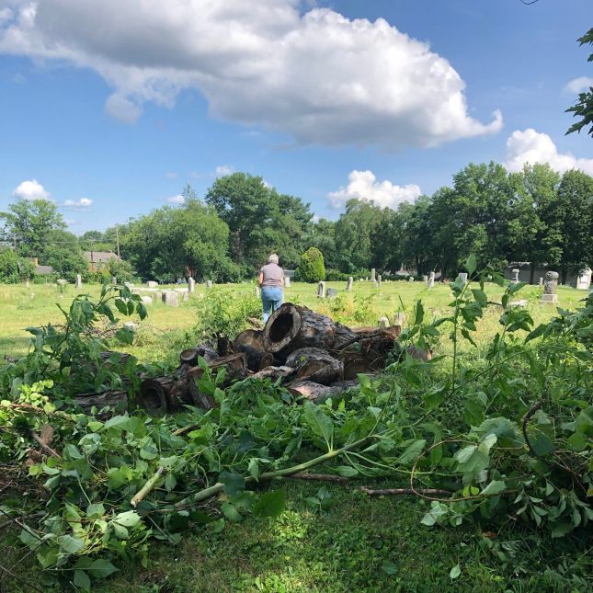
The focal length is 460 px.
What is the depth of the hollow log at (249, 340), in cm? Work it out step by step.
Opposite edges: (234, 340), (263, 340)
Physical size: about 37.8 cm
Apparent size = 263 - 234 = 29 px
Distance from the camera = focal length * physical size / apparent size = 460 * 37.8 / 29 = 599.6 cm
